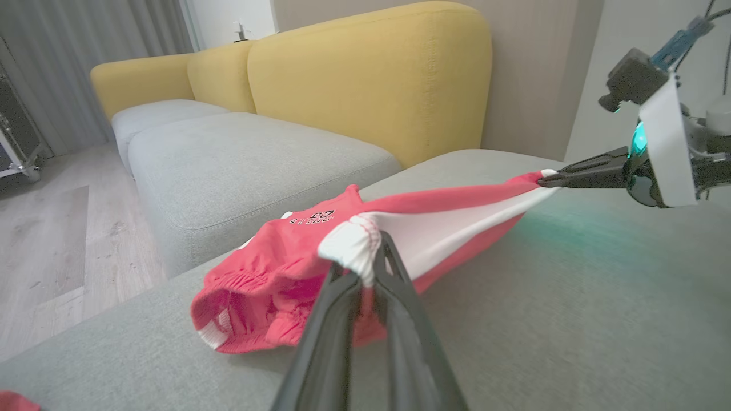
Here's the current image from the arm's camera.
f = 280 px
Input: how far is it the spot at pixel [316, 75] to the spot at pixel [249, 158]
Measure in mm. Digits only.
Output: 473
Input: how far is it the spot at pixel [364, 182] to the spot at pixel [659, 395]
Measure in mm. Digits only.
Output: 557
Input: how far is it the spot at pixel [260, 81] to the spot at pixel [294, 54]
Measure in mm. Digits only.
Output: 356
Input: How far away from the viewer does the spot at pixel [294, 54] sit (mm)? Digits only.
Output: 1013
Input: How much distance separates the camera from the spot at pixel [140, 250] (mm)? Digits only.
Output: 991
